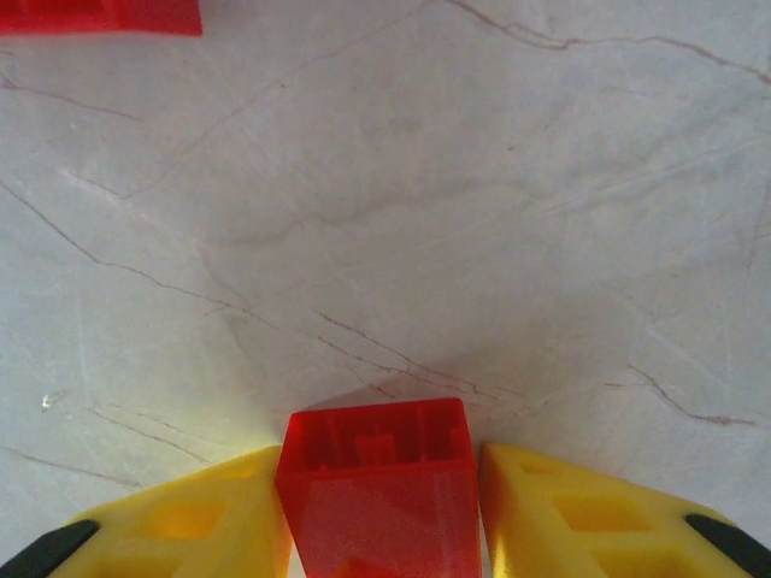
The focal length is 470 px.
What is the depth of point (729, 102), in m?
0.062
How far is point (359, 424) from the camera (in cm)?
8.4
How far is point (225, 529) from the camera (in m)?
0.061
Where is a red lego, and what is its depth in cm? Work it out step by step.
Position in the image: (376, 482)
Edges: (279, 496), (476, 487)
Apparent size = √((476 − 279)² + (496 − 487)²) = 197 px
Actual size ≈ 3.1 cm
Depth = focal length × actual size ÷ apparent size = 470 × 3.1 ÷ 197 = 7.4 cm
